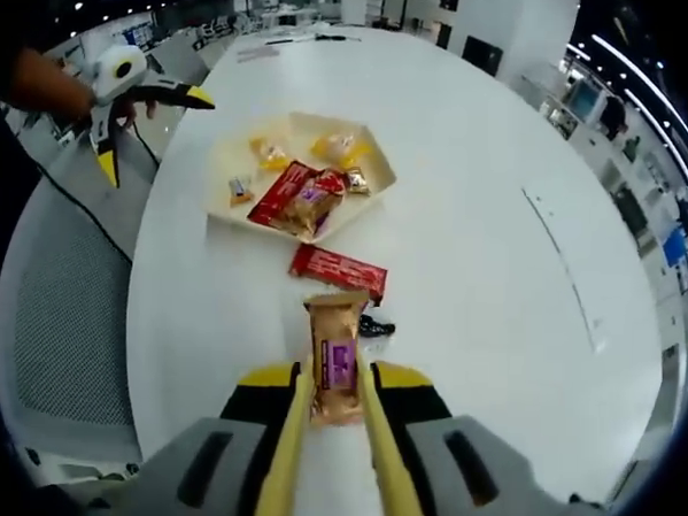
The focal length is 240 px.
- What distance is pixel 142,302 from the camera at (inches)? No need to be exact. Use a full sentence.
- Measured from the camera, pixel 142,302 is 7 inches away.
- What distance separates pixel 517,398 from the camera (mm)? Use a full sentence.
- From where the picture was taken, pixel 517,398 is about 168 millimeters away.
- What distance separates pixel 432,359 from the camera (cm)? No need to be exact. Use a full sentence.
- Along the camera's viewing axis, pixel 432,359 is 19 centimeters out.
